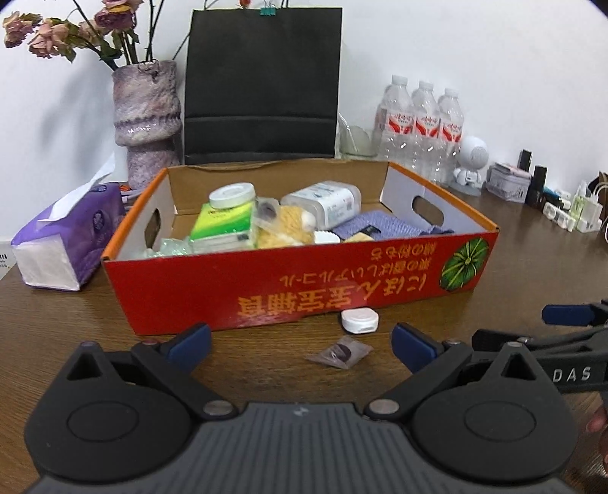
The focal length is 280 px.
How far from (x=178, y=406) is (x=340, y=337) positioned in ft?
0.525

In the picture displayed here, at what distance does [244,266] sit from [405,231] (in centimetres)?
23.5

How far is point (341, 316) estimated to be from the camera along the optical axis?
0.211 m

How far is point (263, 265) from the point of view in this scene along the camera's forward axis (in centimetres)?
17.3

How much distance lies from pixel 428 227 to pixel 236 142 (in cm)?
32.1

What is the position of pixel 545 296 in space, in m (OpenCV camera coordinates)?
(0.293, 0.049, 0.248)

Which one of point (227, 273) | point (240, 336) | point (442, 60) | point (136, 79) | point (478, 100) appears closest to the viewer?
point (227, 273)

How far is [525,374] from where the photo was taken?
0.067 metres

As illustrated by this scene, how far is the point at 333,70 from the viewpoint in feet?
1.239

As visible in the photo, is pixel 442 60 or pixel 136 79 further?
pixel 442 60

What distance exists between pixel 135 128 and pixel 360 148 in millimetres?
417

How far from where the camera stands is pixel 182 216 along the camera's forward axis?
0.363m

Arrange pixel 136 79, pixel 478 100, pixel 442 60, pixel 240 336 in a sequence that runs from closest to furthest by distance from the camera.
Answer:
pixel 240 336 < pixel 136 79 < pixel 442 60 < pixel 478 100

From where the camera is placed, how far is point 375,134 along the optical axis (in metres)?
0.529

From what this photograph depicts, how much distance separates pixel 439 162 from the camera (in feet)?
1.773

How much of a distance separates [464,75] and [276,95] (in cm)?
44.5

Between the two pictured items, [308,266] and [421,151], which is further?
[421,151]

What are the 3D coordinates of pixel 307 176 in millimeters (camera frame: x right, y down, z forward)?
(6, -108, 380)

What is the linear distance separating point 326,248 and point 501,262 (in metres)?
0.280

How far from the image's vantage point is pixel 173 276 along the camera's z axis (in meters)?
0.164

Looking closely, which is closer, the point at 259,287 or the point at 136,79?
the point at 259,287

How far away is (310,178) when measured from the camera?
0.382 meters

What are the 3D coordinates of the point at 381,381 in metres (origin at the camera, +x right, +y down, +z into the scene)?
(0.052, 0.083, 0.171)
